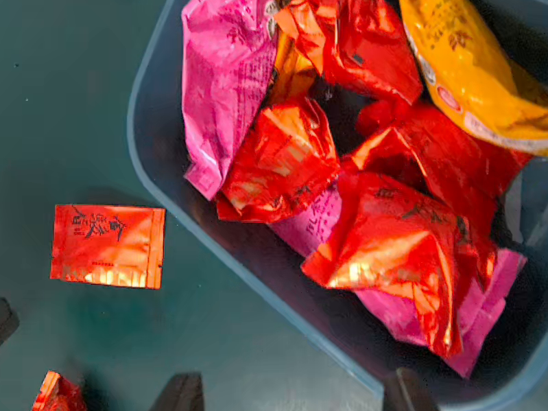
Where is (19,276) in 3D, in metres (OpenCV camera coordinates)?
(-0.235, 0.058, 0.430)

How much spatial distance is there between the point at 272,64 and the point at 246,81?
17 mm

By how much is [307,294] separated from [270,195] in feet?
0.16

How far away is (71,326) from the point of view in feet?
1.29

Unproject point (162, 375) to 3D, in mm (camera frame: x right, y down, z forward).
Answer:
(-80, 111, 343)

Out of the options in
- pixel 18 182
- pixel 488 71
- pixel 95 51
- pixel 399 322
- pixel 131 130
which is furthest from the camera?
pixel 18 182

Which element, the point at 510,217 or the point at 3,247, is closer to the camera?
the point at 510,217

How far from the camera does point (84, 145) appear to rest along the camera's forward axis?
39.8 cm

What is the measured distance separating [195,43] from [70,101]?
228 millimetres

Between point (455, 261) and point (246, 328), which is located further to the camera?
point (246, 328)

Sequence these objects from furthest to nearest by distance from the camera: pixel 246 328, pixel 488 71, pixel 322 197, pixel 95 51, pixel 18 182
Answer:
pixel 18 182 > pixel 95 51 > pixel 246 328 > pixel 322 197 > pixel 488 71

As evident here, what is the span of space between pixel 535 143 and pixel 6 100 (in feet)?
1.56

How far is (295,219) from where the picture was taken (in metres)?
0.25

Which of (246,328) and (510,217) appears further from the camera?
(246,328)

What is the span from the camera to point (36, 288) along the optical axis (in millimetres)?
417

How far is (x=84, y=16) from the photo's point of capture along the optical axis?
1.342 ft

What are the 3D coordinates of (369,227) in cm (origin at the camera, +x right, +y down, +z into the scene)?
(4.1, 0.8, 20.3)

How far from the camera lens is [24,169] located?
43.8 cm

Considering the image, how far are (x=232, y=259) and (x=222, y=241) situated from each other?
0.01 metres

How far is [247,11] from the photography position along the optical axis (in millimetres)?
231

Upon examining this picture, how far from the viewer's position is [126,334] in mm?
363

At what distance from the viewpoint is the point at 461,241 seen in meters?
0.19

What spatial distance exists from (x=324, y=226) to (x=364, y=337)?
5.3 centimetres
